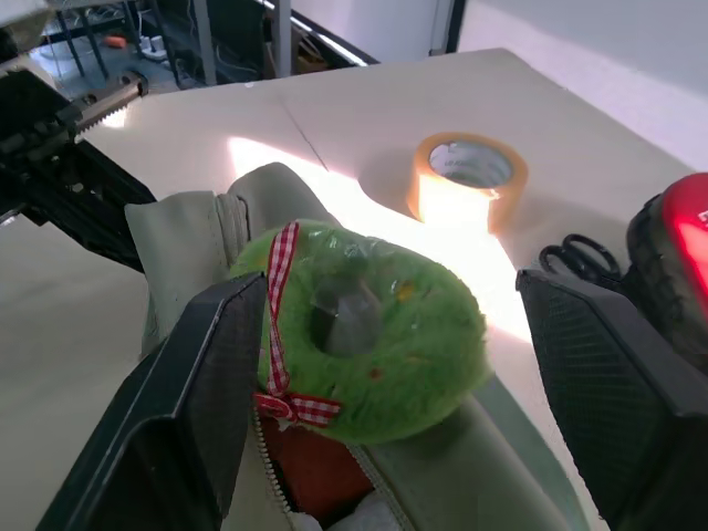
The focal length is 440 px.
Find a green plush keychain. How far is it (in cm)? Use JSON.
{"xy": [372, 353], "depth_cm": 12.4}
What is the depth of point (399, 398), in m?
0.118
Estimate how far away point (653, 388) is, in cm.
6.0
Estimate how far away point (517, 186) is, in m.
0.397
